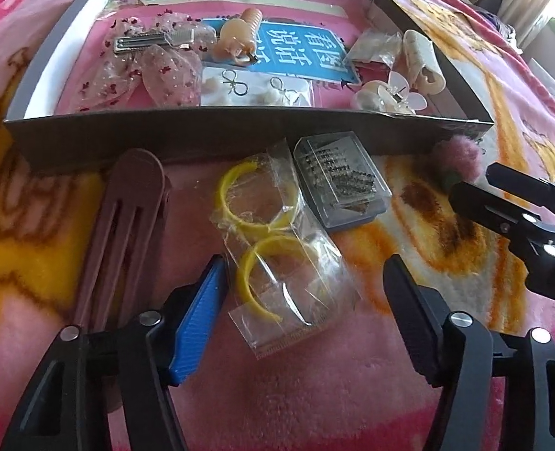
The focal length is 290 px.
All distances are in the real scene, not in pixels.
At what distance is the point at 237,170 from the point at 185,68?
6.6 centimetres

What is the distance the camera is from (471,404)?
0.146 ft

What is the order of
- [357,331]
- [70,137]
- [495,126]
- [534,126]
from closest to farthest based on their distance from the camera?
[70,137]
[357,331]
[495,126]
[534,126]

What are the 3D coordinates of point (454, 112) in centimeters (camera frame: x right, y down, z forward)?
(14.7, -9.1, 19.9)

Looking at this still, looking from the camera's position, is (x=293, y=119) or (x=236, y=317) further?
(x=293, y=119)

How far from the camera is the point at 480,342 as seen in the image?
0.06 meters

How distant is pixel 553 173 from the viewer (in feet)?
0.76

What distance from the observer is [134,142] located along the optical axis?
0.11 m

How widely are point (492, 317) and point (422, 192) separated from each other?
9.8cm

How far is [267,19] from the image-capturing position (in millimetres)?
214

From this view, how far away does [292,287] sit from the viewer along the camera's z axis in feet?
0.36

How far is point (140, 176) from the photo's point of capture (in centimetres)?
10.7

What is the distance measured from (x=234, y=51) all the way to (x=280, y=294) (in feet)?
0.49

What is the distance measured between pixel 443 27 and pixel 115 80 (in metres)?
0.49

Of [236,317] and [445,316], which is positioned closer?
[445,316]

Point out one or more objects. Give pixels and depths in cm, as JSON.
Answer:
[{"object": "shallow grey box", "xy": [228, 133], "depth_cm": 12.3}, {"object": "pink cartoon-bear blanket", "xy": [286, 401], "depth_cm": 10.8}, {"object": "mauve hair clip", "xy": [123, 229], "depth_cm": 10.8}]

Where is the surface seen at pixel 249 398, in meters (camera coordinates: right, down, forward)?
(-0.013, 0.072, 0.107)

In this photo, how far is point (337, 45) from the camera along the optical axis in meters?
0.21
